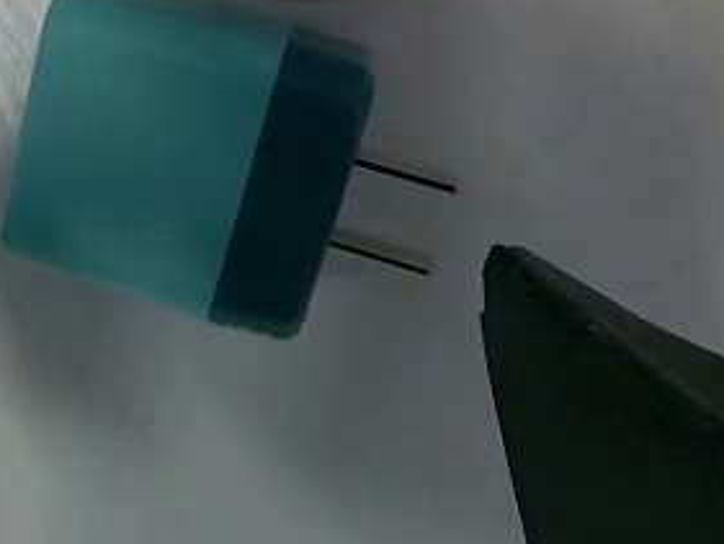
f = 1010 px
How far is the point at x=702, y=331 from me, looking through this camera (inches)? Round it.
7
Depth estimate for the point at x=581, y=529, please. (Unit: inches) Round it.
5
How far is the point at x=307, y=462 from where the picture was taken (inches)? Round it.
7
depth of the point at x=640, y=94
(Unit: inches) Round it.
6
